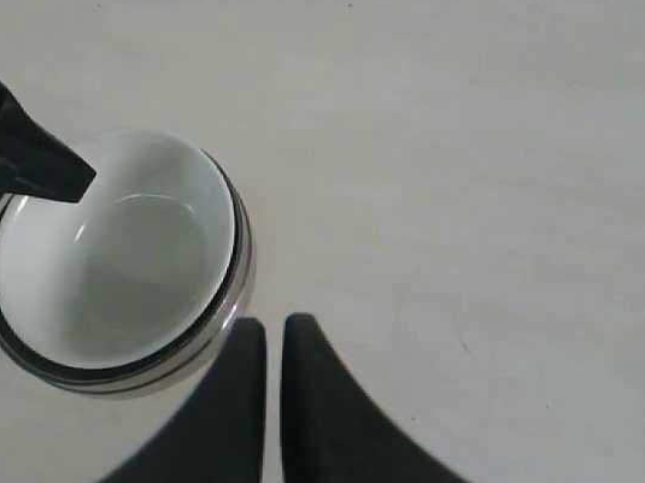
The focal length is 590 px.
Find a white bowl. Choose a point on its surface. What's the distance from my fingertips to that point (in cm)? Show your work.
Where the fingertips would meet: pixel (271, 359), depth ≈ 12.0 cm
White bowl: pixel (103, 278), depth ≈ 36.4 cm
Forward = object depth - fingertip depth = 36.4 - 12.0 = 24.4 cm
Right of the fingertips ≈ -10.4 cm
Down from the fingertips ≈ 1.6 cm
Total distance = sqrt(forward^2 + right^2 + down^2) = sqrt(24.4^2 + (-10.4)^2 + 1.6^2) = 26.6 cm
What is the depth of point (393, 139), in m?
0.404
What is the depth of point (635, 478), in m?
0.291
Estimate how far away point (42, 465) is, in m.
0.339
